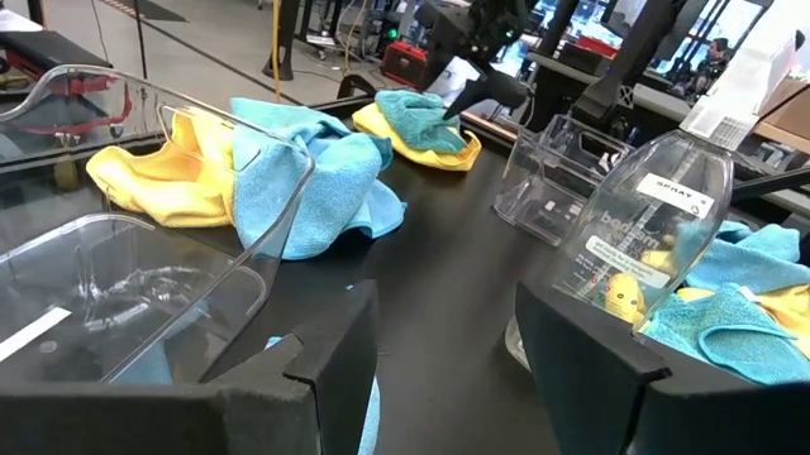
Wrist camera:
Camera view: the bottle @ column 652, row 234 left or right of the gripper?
right

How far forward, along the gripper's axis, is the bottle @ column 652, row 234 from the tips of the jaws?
13.1 cm

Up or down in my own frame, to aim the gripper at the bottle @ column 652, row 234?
down

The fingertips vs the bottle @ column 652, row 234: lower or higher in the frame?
lower

